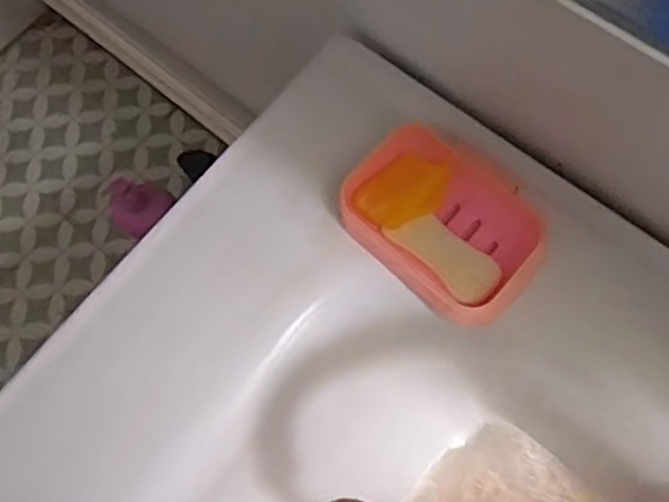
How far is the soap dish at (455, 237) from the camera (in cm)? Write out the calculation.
Endpoints: (371, 151), (524, 289)
True size ≈ 13.3 cm
Size in the image = √((524 − 371)² + (289 − 151)²) = 206 px
Focal length ≈ 710 px
Distance = focal length × true size / size in the image = 710 × 13.3 / 206 = 45.8 cm
